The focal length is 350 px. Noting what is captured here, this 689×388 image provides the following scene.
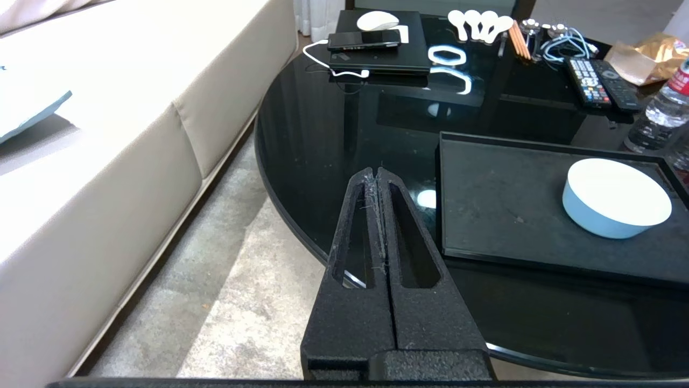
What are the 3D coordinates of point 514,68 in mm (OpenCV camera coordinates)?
(395, -316, 814)

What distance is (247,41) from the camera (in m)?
1.045

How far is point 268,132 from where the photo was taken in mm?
615

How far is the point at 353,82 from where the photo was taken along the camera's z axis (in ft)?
2.450

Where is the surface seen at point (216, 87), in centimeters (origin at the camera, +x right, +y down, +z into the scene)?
(-34.3, -30.5, 91.6)

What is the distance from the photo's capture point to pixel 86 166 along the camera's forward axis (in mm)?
586

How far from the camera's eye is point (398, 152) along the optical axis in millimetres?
587

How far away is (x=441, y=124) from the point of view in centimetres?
64.9

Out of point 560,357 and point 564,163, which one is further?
point 564,163

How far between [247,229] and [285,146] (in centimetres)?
51.1

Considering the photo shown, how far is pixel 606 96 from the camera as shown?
0.694 m

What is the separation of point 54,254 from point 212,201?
0.570 metres

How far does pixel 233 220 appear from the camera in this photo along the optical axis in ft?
3.452

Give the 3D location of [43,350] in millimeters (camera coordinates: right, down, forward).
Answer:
(-491, 238, 561)

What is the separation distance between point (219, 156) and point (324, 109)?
1.628 ft

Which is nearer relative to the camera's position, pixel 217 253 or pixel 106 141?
pixel 106 141

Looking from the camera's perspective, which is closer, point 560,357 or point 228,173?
point 560,357

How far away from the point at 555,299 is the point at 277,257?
0.709 meters

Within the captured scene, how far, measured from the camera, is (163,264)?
94.5cm

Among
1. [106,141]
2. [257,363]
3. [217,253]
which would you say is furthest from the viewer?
[217,253]

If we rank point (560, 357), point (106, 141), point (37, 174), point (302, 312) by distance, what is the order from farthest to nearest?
point (302, 312) → point (106, 141) → point (37, 174) → point (560, 357)

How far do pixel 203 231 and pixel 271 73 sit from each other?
25.20 inches

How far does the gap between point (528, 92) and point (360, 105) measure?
1.200ft
